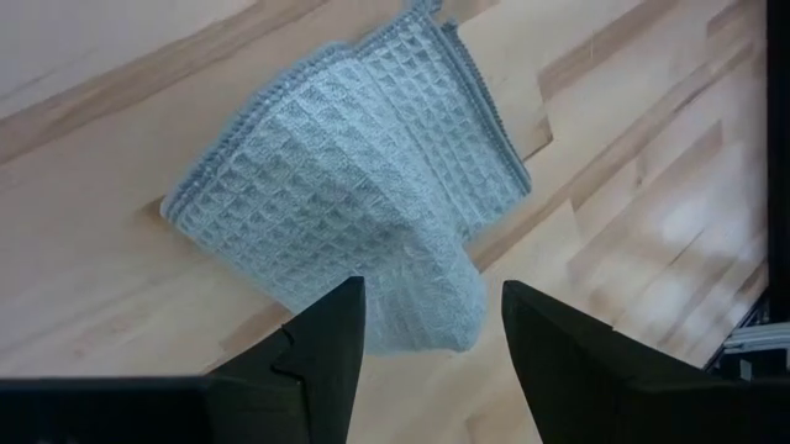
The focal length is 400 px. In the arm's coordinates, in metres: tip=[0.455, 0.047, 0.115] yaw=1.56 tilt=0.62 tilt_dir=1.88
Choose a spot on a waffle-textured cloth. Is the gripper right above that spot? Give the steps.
Waffle-textured cloth: at (361, 170)
Where the gripper would land: (360, 262)
Error right in the picture ~ -0.003 m
Error up in the picture ~ 0.033 m
Picture right, in the arm's axes = (cos(yaw), sin(yaw)) = (cos(1.56), sin(1.56)) = (0.011, 1.000)
Picture up, in the arm's axes = (-sin(yaw), cos(yaw)) = (-1.000, 0.011)
Move = error right * picture right + error up * picture up = -0.003 * (0.011, 1.000) + 0.033 * (-1.000, 0.011) = (-0.033, -0.003) m
Target = tip + move = (0.455, 0.047) + (-0.033, -0.003) = (0.422, 0.044) m
Distance to move = sqrt((-0.033)**2 + (-0.003)**2) = 0.033 m
Lined up (within 0.02 m)? 0.033 >= 0.02, so no
